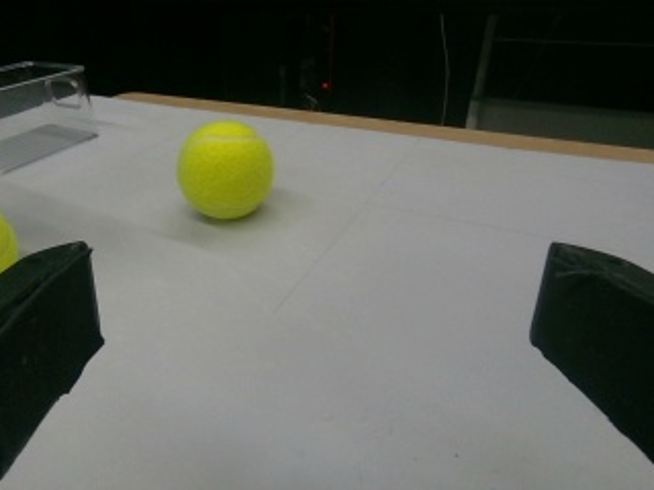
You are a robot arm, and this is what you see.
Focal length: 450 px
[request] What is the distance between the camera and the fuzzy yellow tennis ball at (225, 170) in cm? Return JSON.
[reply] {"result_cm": 27.8}
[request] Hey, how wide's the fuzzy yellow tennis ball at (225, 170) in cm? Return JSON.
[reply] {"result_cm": 6.1}
